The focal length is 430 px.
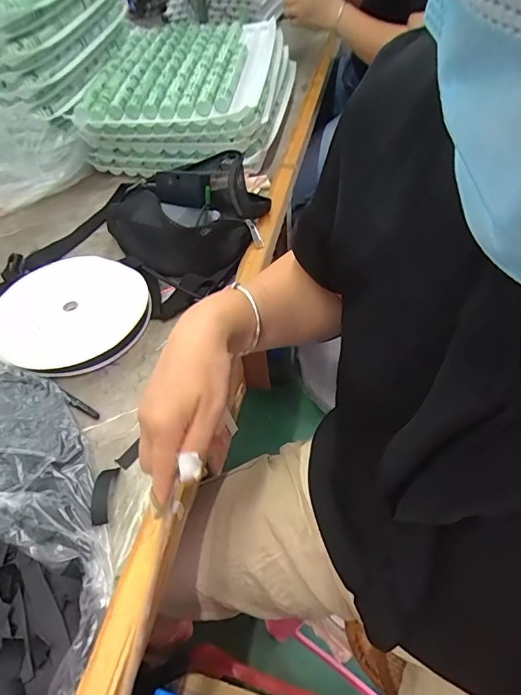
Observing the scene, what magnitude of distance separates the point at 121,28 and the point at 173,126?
46.2 centimetres

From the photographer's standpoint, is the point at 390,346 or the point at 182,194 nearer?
the point at 390,346

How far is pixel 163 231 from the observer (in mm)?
562

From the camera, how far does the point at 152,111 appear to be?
0.709m

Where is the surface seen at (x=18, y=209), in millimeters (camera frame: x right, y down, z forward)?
(-420, -240, 744)

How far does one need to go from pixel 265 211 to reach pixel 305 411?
0.752 m

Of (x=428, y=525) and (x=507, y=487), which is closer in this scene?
(x=507, y=487)

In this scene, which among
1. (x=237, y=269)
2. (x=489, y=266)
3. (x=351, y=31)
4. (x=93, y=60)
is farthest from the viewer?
(x=351, y=31)

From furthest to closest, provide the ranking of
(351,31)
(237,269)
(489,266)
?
(351,31) → (237,269) → (489,266)

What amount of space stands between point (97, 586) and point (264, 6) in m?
1.512

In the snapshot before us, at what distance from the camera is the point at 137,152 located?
2.477 ft

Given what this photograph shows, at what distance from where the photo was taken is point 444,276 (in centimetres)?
22.2

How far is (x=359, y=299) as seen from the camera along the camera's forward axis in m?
0.272

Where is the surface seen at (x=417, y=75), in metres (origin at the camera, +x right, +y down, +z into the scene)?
(0.081, -0.141, 0.222)

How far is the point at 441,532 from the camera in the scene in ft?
0.840

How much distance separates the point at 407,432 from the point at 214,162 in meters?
0.557

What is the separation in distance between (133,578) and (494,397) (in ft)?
0.997

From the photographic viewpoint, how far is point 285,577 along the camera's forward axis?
46.9 cm

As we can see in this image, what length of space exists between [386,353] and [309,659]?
33.62 inches

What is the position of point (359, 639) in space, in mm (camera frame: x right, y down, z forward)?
(116, 342, 502)

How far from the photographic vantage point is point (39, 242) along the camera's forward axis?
2.221ft

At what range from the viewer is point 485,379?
214mm

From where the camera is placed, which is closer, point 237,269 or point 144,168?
point 237,269
